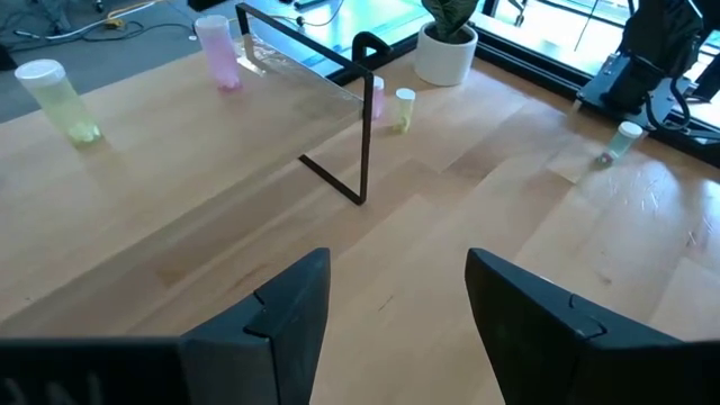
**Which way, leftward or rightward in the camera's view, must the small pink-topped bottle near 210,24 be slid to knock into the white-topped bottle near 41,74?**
leftward

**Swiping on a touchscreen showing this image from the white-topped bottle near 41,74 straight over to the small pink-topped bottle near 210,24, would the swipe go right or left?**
right

